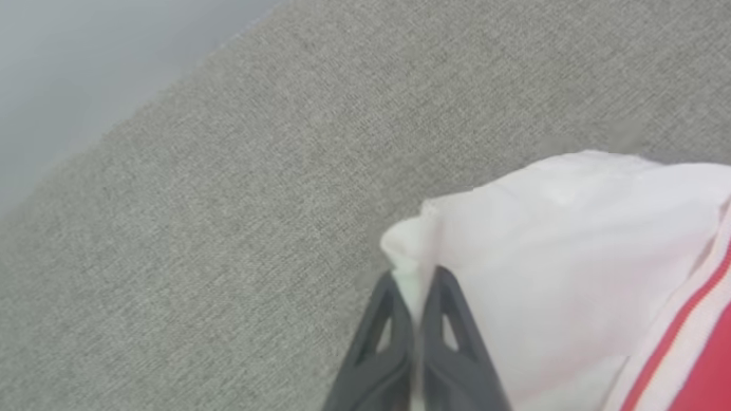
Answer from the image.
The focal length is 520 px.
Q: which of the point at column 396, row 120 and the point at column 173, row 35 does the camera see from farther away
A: the point at column 173, row 35
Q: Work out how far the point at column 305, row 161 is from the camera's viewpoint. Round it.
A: about 0.21m
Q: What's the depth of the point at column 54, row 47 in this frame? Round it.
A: about 0.36m
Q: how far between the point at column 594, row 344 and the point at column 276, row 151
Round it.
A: about 0.14m
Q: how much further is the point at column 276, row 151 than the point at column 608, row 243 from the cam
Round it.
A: about 0.06m
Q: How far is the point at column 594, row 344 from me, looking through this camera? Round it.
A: about 0.15m
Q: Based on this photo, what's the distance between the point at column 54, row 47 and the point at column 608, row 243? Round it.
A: about 0.36m
